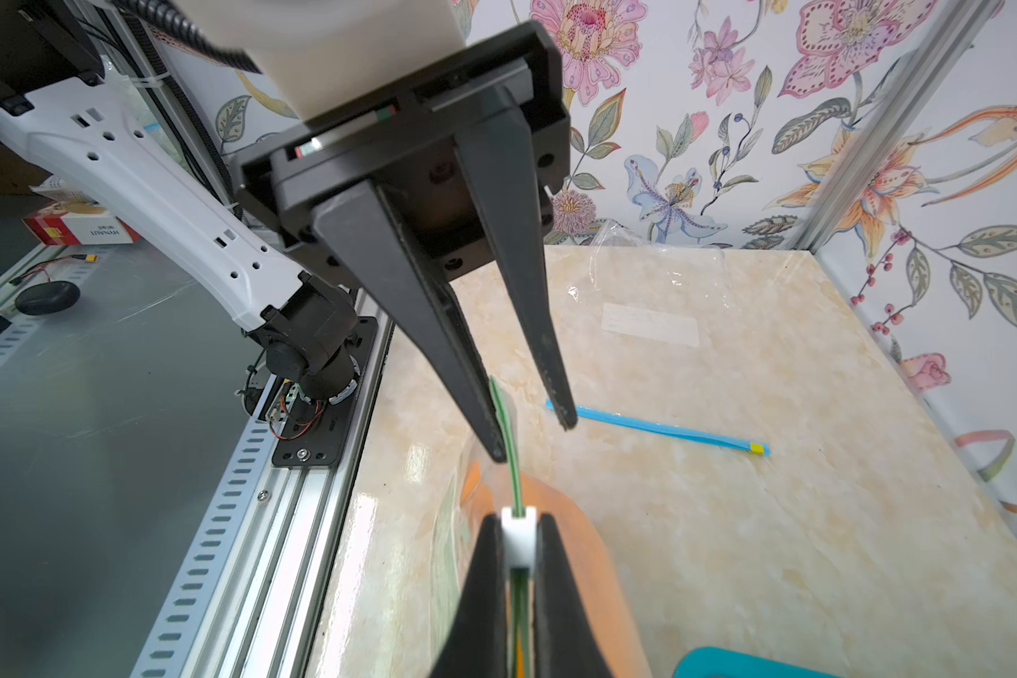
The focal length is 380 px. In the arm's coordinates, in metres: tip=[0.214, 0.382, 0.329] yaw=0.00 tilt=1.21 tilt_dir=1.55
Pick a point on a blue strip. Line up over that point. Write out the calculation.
Blue strip: at (657, 429)
Going straight down, the gripper lands at: (505, 651)
Error right in the image ≈ 0.171 m
Error up in the image ≈ 0.195 m
Image right, in the arm's axes = (cos(yaw), sin(yaw)) = (cos(0.00), sin(0.00)) = (1.000, 0.000)
Image up, in the arm's axes = (-sin(yaw), cos(yaw)) = (0.000, 1.000)
Move = error right × image right + error up × image up = 0.171 × (1.000, 0.000) + 0.195 × (0.000, 1.000) = (0.171, 0.195) m
New position = tip + move = (0.214, 0.382) + (0.171, 0.195) = (0.385, 0.577) m
Distance to move = √(0.171² + 0.195²) = 0.259 m
Lined up before moving (within 0.02 m)? 0.259 ≥ 0.02, so no
